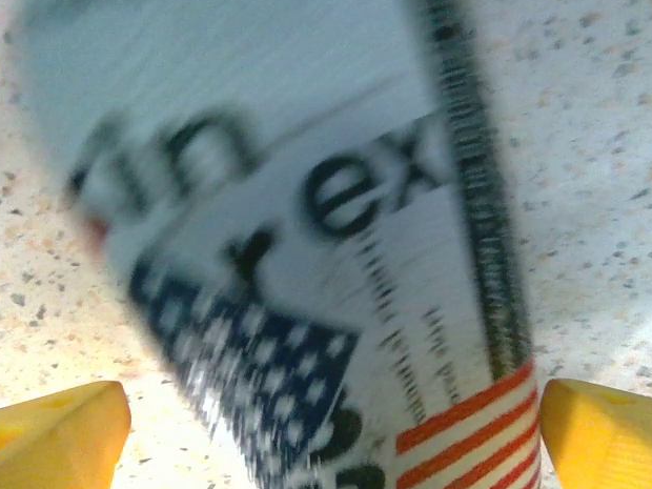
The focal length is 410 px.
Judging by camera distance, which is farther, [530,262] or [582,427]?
[530,262]

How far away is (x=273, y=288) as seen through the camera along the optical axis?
65 mm

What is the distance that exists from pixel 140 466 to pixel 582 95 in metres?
0.142

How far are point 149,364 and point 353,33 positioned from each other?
86 mm

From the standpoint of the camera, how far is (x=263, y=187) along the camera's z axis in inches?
2.49

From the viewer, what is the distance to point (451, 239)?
0.073m

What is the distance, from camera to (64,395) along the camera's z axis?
0.082 metres

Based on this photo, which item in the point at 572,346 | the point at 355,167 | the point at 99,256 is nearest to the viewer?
the point at 355,167

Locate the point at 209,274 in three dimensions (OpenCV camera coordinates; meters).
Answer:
(-0.018, 0.005, 0.063)

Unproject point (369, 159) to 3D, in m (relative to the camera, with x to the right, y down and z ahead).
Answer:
(0.007, -0.014, 0.066)

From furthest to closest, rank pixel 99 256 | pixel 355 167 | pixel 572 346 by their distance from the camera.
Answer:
pixel 572 346, pixel 99 256, pixel 355 167

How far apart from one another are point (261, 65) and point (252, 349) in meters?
0.044

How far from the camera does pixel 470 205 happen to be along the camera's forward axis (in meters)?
0.074

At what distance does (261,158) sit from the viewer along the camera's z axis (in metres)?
0.063

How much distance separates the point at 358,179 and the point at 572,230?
6.3 cm

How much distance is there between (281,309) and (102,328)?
5.5 centimetres

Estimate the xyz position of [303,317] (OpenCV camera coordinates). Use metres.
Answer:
(-0.004, 0.012, 0.066)

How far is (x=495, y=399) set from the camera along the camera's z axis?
0.080 m

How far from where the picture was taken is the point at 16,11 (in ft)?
0.237

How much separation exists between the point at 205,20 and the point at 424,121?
3.7 centimetres

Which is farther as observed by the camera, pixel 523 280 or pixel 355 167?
pixel 523 280

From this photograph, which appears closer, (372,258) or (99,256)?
(372,258)

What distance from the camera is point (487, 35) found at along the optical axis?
81 millimetres
